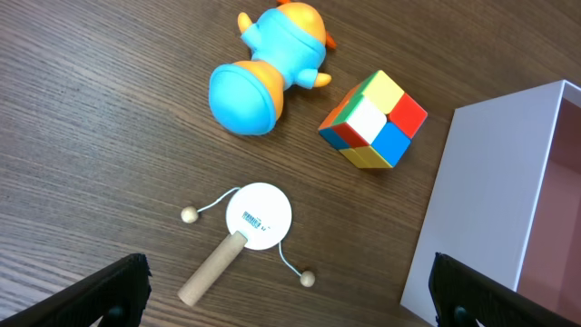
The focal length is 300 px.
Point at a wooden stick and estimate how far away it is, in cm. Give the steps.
Position in the image: (231, 246)
Edges: (183, 300), (241, 234)
Apparent size = sqrt((241 - 183)**2 + (300 - 234)**2) = 88 px
Actual size ~ 5.7 cm
Depth = focal length * actual size / apparent size = 300 * 5.7 / 88 = 19.4 cm
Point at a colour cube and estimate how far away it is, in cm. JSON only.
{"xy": [369, 127], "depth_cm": 20.2}
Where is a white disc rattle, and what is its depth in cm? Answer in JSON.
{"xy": [259, 213], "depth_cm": 22.1}
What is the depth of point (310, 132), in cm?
24.5
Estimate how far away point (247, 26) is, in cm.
20.5
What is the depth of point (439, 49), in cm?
28.4
